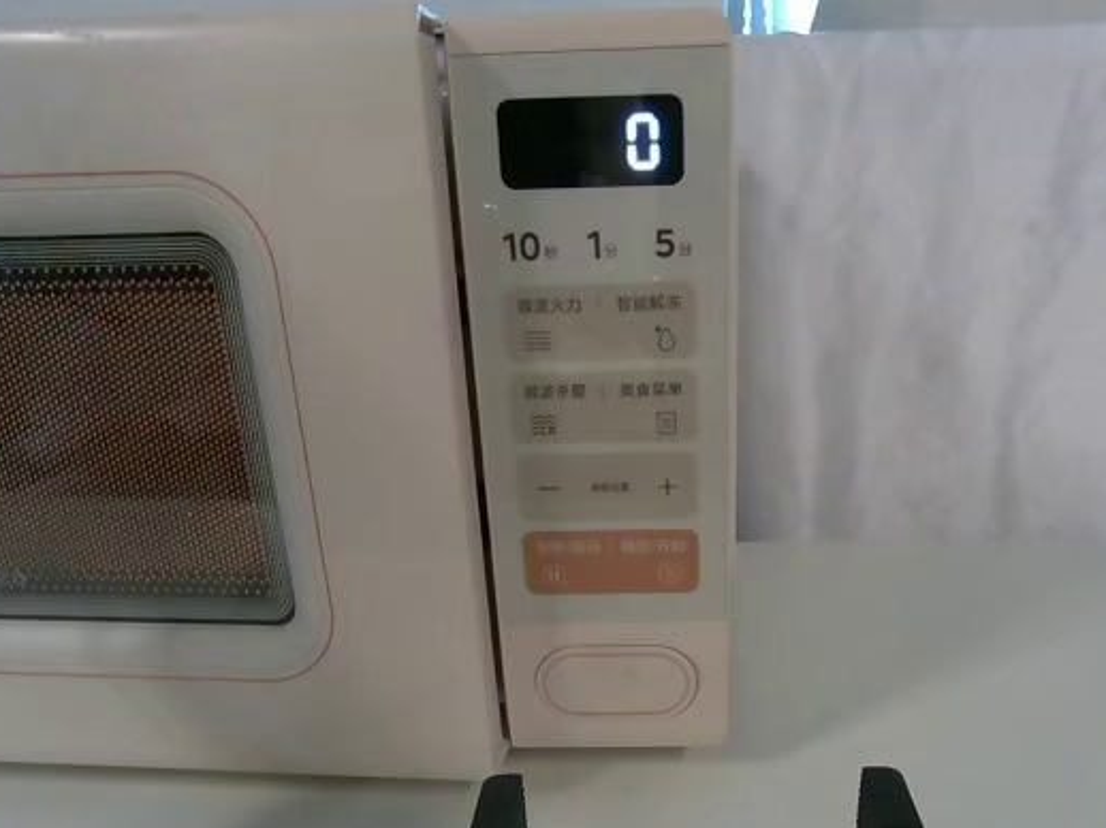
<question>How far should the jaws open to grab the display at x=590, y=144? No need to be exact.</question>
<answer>2 centimeters</answer>
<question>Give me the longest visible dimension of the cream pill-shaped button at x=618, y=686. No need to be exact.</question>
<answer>6 centimeters</answer>
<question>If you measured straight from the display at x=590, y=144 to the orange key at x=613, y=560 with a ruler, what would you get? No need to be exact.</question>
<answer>13 centimeters</answer>
